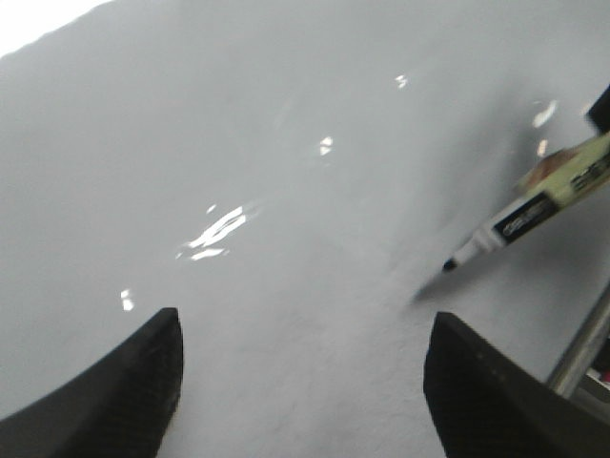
In the tool frame, what is the left/right and up/down move toward the bare board @ (286, 142) in centimeters? Positive means right and down.

(-0.7, -2.2)

In the tool frame, what is the left/right and up/down move toward the marker @ (533, 203) in centimeters? Use signs: + is right and down.

(10.3, 0.0)

